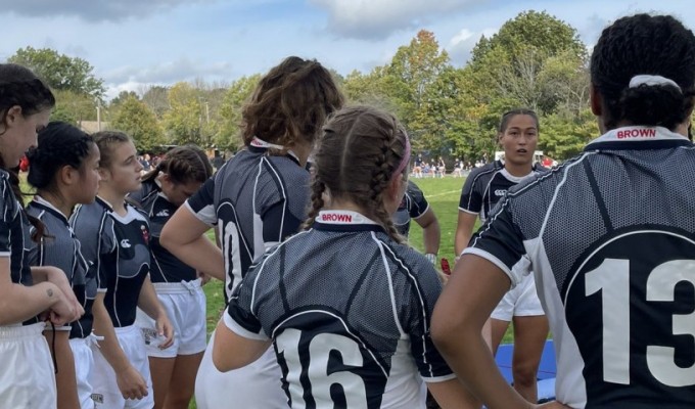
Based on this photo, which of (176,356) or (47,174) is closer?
(47,174)

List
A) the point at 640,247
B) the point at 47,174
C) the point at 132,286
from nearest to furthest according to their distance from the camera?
the point at 640,247 → the point at 47,174 → the point at 132,286

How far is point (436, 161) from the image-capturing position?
76188mm

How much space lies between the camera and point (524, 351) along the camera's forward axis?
17.9 feet

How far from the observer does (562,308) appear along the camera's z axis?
1.90 m

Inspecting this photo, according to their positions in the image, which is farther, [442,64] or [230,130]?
[442,64]

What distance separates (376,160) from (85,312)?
2047 millimetres

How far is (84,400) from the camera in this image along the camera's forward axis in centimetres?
343

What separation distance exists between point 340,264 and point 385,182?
27 cm

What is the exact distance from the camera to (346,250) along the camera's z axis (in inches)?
81.7

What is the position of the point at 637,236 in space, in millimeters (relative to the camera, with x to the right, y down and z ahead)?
(694, 77, 1812)

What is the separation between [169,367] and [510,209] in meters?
3.85

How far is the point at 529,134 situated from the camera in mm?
6098

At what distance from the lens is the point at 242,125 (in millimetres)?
3291

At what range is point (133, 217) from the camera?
463cm

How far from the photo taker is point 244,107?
3240 mm

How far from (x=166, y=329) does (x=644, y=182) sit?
345cm

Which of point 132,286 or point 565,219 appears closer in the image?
point 565,219

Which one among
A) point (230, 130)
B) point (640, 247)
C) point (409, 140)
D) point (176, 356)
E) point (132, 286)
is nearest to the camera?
point (640, 247)

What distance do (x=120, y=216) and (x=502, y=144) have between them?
128 inches

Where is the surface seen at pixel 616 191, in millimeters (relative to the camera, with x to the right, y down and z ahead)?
(657, -31, 1846)

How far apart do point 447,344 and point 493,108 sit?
66514mm

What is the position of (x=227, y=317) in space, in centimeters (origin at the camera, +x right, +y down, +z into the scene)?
(-35, 33, 223)
